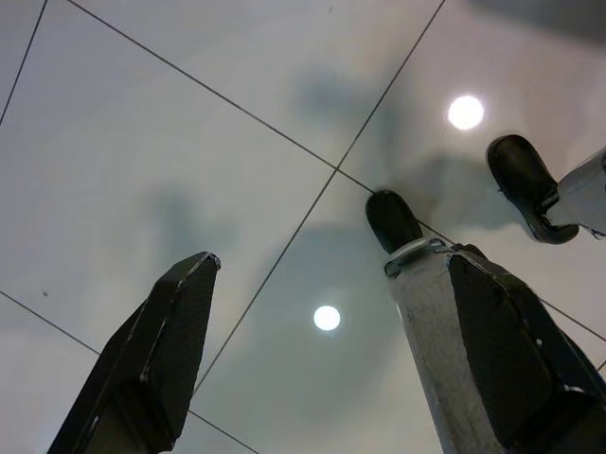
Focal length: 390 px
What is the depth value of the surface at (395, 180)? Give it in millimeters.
The depth is 617 mm.

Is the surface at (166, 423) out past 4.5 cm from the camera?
yep

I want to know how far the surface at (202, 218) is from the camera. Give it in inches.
I'd say 26.3 in.

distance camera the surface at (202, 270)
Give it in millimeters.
98 mm or so.

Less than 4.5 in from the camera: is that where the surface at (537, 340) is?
yep

